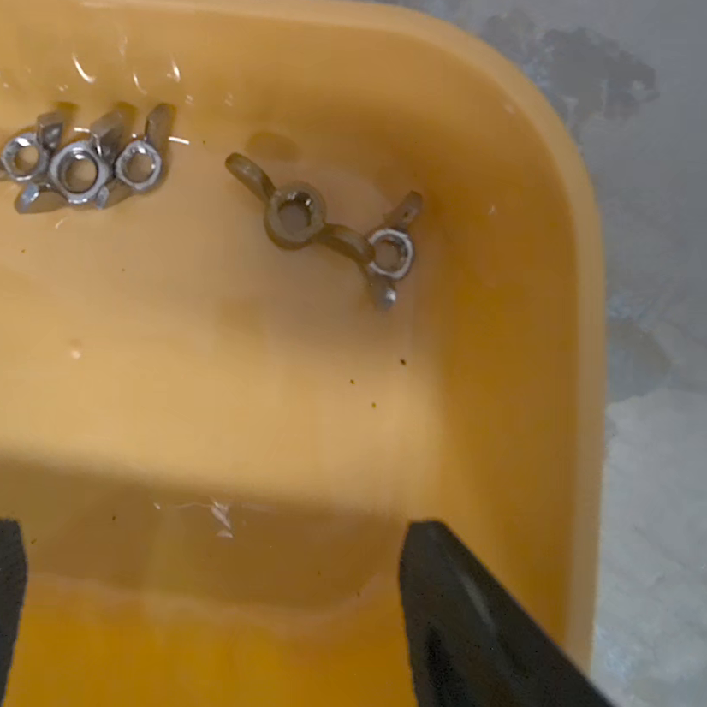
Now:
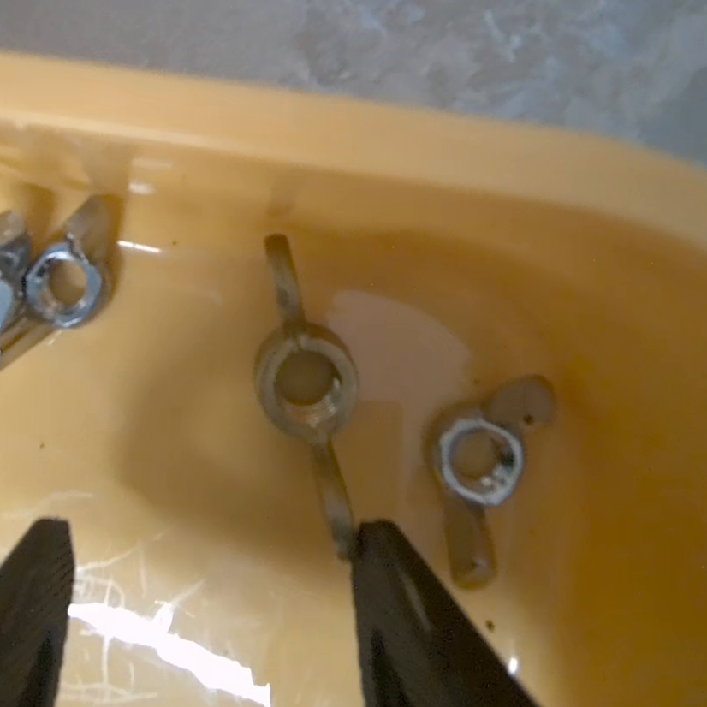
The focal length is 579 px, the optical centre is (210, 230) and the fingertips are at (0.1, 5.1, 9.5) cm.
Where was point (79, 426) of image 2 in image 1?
[149, 256]
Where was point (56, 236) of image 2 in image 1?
[134, 138]
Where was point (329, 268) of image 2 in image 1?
[298, 152]
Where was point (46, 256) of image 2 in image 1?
[128, 149]
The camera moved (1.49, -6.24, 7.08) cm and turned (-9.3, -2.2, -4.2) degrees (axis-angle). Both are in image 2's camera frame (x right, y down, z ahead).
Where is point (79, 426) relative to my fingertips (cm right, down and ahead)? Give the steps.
Match in image 1: (149, 256)
Lens distortion: small
Without the rotation = (149, 256) rotated by (9.3, 2.2, 4.2) degrees = (173, 158)
Parallax in y = 158 - 426 = -268 px
Pixels from centre = 158 - 230 = -72 px
Depth = (focal length × move down - pixels from centre × move ahead) / parallax = (579 × (-6.24) - (-72) × 7.08) / (-268) = (-3612.96 - (-509.76)) / (-268) = -3103.2 / (-268) = 11.6 cm
Right of the camera ≈ -2.6 cm
Down from the camera ≈ 3.7 cm
From the fingertips = (right, down, depth) - fingertips = (-2.6, 3.7, 11.6) - (0.1, 5.1, 9.5) = (-2.7, -1.4, 2.1) cm
Is that point where the fingertips would close? no
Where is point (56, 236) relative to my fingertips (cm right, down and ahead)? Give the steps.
Match in image 1: (134, 138)
Lens distortion: small
Without the rotation = (134, 138) rotated by (9.3, 2.2, 4.2) degrees = (165, 34)
Parallax in y = 34 - 236 = -202 px
Pixels from centre = 34 - 230 = -196 px
Depth = (focal length × move down - pixels from centre × move ahead) / parallax = (579 × (-6.24) - (-196) × 7.08) / (-202) = (-3612.96 - (-1387.68)) / (-202) = -2225.28 / (-202) = 11.0 cm
Right of the camera = (x - centre x) × depth / focal length = (56 - 210) × 11.0 / 579 = -2.9 cm
Down from the camera = (y - centre y) × depth / focal length = (236 - 230) × 11.0 / 579 = 0.1 cm
From the fingertips = (right, down, depth) - fingertips = (-2.9, 0.1, 11.0) - (0.1, 5.1, 9.5) = (-3.0, -5.0, 1.5) cm
Is that point where the fingertips would close? no
